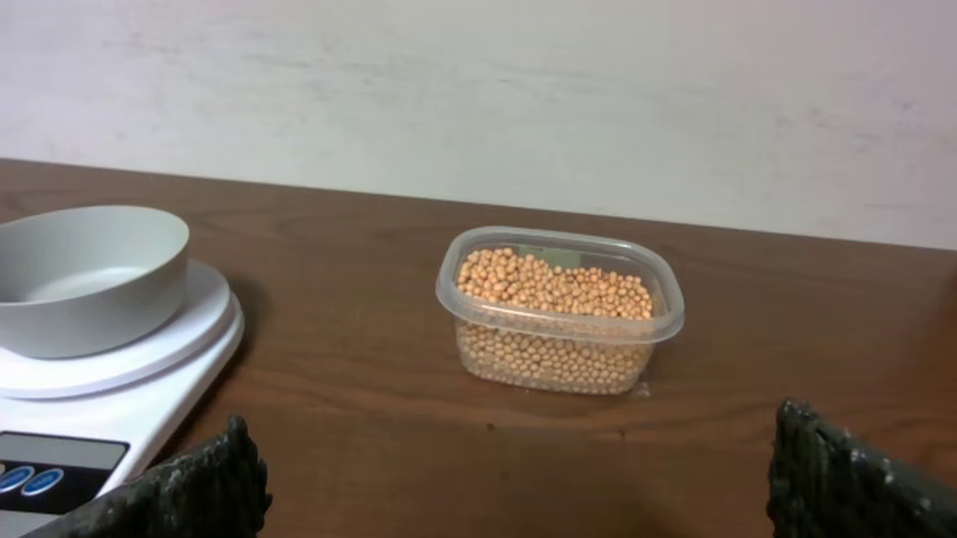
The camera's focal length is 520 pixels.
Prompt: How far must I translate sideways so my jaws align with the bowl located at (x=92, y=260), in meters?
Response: Measured left/right from the fingertips, the bowl located at (x=92, y=260) sits 0.278 meters to the left.

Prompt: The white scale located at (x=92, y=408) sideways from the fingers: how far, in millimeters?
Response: Laterally, the white scale located at (x=92, y=408) lies away from the gripper tips by 224 millimeters to the left.

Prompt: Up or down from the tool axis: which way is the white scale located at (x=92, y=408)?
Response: In the gripper's frame, the vertical direction toward the white scale located at (x=92, y=408) is down.

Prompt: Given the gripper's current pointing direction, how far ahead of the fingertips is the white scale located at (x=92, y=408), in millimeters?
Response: The forward distance from the fingertips along the gripper's axis to the white scale located at (x=92, y=408) is 150 millimeters.

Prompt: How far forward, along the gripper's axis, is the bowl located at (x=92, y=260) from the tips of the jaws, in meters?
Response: The remaining forward travel before the fingers are even with the bowl located at (x=92, y=260) is 0.246 meters.

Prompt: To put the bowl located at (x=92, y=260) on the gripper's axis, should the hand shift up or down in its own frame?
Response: For pointing at the bowl located at (x=92, y=260), the required vertical shift in the gripper frame is down.

